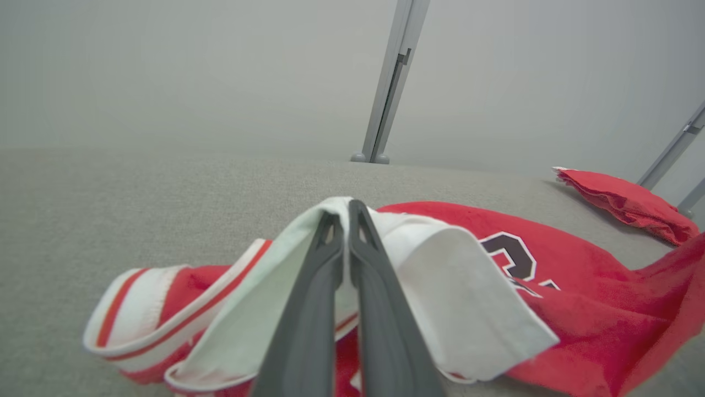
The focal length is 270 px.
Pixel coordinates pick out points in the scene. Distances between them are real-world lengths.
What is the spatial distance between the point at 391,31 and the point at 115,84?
0.58m

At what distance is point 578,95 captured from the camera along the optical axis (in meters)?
0.73

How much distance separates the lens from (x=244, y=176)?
31.7cm

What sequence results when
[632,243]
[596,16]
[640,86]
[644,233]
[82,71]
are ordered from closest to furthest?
1. [632,243]
2. [644,233]
3. [82,71]
4. [596,16]
5. [640,86]

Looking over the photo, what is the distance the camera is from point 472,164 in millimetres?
813

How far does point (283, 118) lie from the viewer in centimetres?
63.4

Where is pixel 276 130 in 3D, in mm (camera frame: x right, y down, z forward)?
(-180, -142, 649)

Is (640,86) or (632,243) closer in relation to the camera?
(632,243)

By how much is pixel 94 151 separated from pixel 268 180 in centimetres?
21.9

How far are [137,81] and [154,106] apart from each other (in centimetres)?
5.6

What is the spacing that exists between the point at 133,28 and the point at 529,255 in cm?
71.4

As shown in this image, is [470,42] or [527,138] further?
[527,138]

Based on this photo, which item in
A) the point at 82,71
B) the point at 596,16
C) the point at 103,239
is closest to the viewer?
the point at 103,239

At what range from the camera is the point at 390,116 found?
2.240ft

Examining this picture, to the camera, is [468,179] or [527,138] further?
[527,138]

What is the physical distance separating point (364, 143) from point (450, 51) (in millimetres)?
291

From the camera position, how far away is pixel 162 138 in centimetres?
61.6

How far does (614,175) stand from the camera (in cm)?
93.3

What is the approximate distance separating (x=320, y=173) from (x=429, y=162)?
51.0 cm

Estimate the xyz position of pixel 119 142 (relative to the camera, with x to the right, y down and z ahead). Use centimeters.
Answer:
(-52.5, -10.8, 59.8)

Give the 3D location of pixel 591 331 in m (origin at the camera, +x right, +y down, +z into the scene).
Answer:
(0.154, 0.091, 0.166)

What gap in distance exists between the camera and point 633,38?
65.1 centimetres

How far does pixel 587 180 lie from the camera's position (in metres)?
0.43
